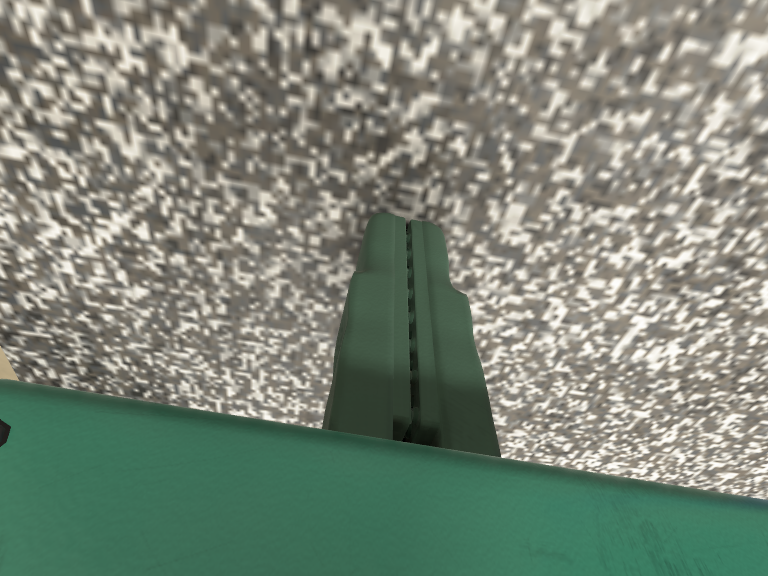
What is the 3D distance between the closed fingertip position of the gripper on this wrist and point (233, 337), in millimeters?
76

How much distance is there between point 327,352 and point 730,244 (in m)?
0.14

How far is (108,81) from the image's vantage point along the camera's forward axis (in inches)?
4.02

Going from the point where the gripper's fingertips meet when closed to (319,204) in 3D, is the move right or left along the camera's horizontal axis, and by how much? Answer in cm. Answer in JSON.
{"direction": "left", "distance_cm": 2.4}

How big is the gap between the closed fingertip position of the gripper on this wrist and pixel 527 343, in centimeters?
6.6

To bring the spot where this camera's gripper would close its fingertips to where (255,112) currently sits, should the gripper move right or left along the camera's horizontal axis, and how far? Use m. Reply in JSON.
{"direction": "left", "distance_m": 0.038}

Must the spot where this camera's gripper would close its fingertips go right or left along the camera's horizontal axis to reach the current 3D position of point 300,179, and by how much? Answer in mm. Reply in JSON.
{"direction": "left", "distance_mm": 29}

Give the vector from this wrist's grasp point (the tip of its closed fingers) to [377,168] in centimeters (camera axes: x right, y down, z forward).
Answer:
(-0.7, -0.9, -3.0)

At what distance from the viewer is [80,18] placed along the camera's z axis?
0.309ft

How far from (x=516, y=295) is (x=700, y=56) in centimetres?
7.7

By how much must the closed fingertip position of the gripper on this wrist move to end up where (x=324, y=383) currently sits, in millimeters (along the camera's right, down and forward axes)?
(-30, 63, 26)

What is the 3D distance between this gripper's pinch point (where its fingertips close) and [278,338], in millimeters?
63

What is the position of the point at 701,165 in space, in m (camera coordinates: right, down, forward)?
(0.085, -0.033, 0.111)

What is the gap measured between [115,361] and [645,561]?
181 mm

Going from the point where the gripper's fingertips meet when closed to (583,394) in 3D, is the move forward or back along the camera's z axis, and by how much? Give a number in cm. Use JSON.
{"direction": "forward", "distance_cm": 2.7}

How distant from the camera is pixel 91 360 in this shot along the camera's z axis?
0.17 metres

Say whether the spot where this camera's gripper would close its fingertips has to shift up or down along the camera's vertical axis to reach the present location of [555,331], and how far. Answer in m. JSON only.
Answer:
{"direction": "down", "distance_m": 0.040}

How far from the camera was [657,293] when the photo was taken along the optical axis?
138 mm

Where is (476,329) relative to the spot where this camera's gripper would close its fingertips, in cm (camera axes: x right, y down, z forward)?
(2.8, 3.9, 0.6)

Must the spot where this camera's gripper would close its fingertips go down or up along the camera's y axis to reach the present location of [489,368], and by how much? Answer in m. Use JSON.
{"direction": "down", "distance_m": 0.055}
